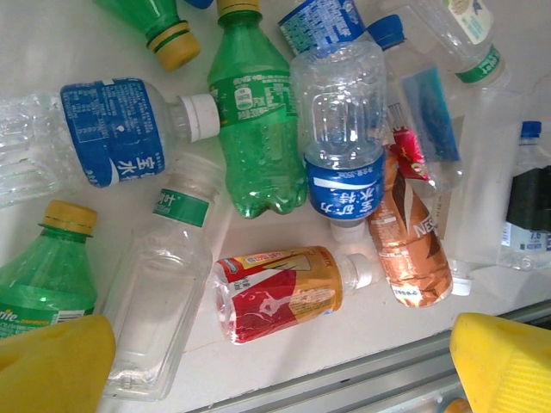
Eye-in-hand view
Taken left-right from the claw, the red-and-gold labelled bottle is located 0.4 centimeters to the right.
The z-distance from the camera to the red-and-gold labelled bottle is 24.5 centimeters.
